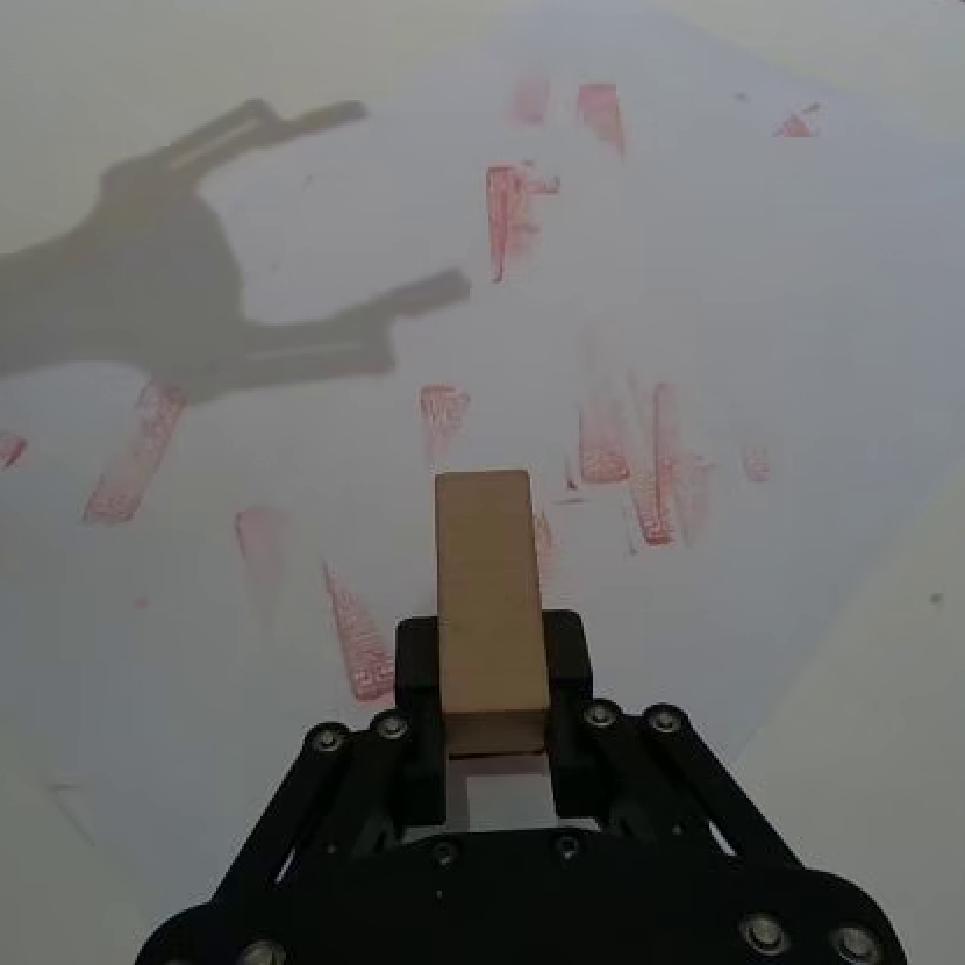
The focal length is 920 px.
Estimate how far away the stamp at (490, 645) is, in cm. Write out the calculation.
True span ≈ 5.0 cm
Edges: (479, 473), (498, 756)
Span in the image = √((498 - 479)² + (756 - 473)²) = 284 px
Distance = focal length × true span / span in the image = 920 × 5.0 / 284 = 16.2 cm
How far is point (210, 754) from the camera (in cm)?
19.2
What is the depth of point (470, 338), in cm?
24.4
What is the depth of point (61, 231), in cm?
27.1
